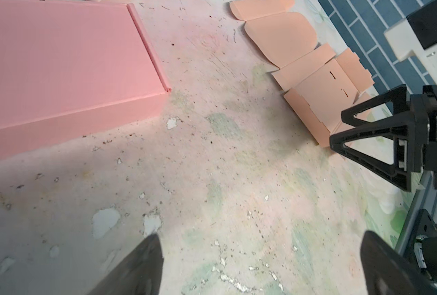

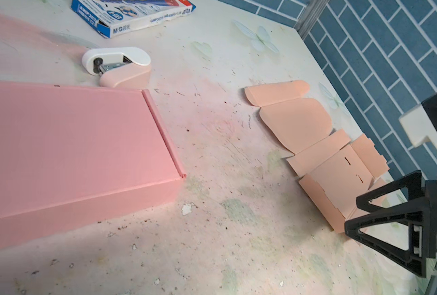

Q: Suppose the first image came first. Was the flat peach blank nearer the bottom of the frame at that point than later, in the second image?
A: No.
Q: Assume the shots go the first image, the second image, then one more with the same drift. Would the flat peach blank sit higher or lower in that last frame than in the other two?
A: Lower.
